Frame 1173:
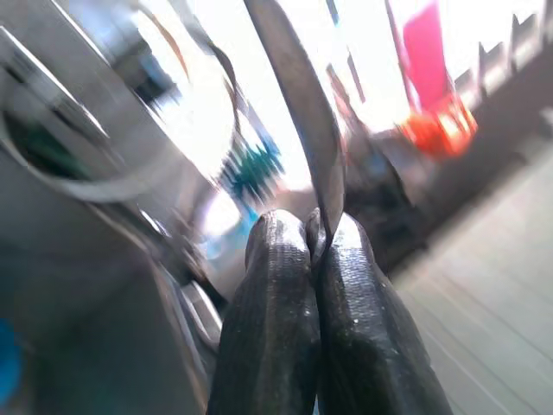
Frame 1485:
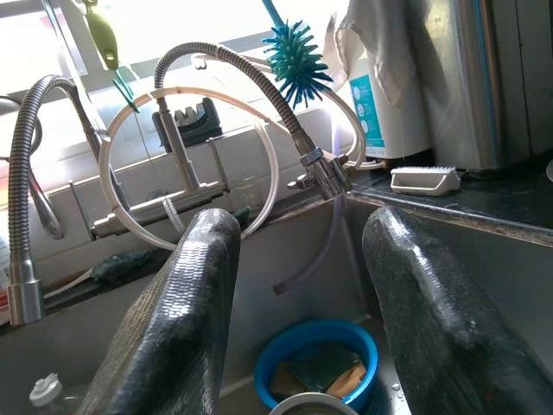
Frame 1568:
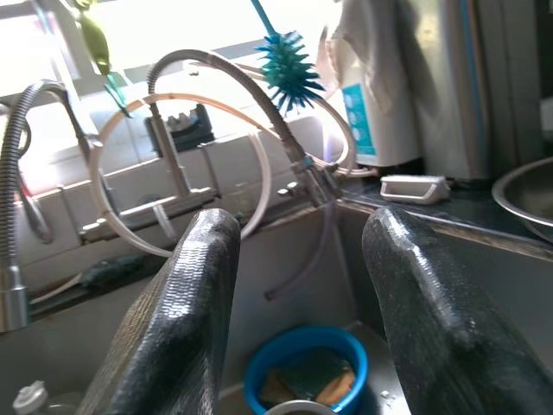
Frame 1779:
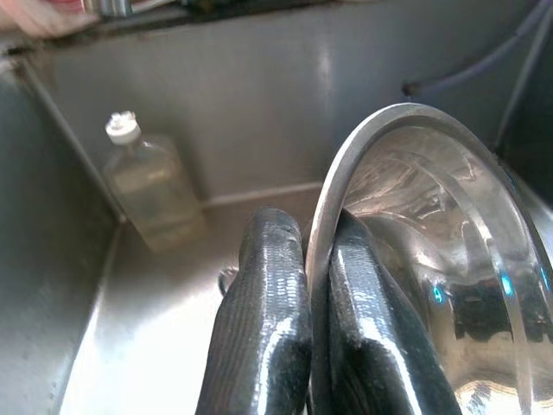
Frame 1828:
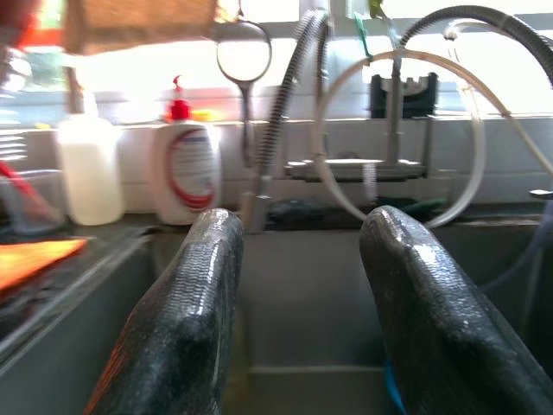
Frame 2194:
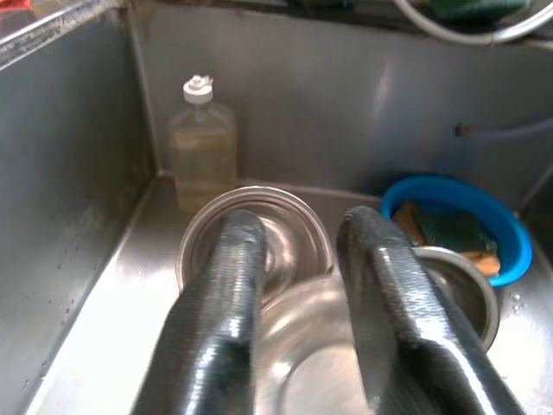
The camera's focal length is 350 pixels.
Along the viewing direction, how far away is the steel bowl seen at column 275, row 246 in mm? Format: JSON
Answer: {"value_mm": 350}
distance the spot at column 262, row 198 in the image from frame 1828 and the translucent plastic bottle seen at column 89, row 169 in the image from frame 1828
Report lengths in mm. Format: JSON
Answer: {"value_mm": 287}
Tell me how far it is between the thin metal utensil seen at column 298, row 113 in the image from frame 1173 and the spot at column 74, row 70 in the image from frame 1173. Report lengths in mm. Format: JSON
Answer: {"value_mm": 423}
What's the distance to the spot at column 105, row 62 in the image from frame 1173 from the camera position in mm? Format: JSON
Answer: {"value_mm": 396}
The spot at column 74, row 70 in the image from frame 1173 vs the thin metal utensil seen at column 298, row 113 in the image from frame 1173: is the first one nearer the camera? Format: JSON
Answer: {"value": false}
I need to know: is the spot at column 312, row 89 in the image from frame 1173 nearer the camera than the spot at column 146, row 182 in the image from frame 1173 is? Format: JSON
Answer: {"value": true}
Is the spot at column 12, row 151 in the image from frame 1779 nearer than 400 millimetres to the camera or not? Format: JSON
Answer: {"value": true}
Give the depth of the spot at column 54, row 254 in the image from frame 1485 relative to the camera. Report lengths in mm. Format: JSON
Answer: {"value_mm": 458}
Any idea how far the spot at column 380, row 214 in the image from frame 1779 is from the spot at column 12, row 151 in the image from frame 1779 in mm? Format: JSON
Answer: {"value_mm": 299}
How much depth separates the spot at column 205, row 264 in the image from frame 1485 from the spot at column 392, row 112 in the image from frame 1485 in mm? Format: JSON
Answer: {"value_mm": 364}
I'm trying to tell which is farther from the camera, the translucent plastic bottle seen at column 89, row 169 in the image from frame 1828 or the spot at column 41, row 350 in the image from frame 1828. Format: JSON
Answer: {"value": "translucent plastic bottle seen at column 89, row 169 in the image from frame 1828"}
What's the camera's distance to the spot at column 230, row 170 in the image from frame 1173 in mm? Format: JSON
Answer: {"value_mm": 378}
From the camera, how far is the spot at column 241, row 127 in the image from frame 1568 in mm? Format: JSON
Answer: {"value_mm": 511}
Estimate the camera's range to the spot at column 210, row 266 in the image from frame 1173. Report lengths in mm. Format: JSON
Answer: {"value_mm": 501}
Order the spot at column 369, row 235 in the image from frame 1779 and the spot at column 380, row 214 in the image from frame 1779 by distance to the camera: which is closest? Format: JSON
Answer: {"value": "spot at column 369, row 235 in the image from frame 1779"}
